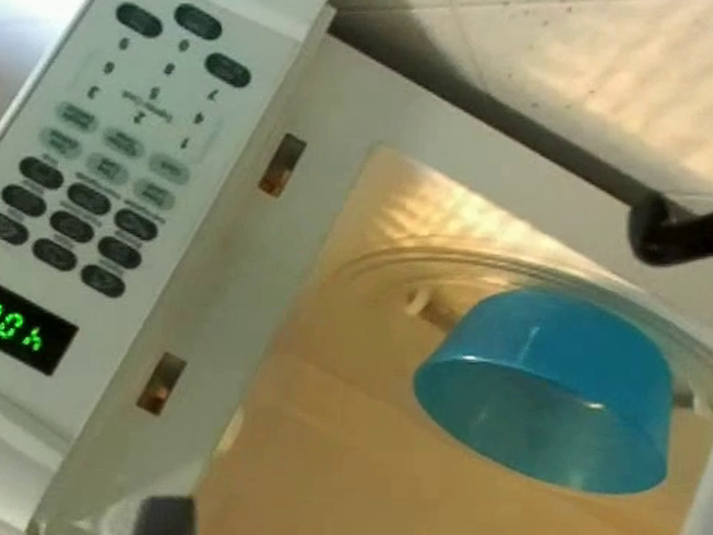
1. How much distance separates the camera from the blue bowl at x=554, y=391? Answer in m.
~0.467 metres.
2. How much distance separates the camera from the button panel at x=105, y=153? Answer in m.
~0.391 metres.
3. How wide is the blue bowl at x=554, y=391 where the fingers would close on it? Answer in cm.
~10.1 centimetres.
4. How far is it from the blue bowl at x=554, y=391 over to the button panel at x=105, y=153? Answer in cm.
~21.1 centimetres.
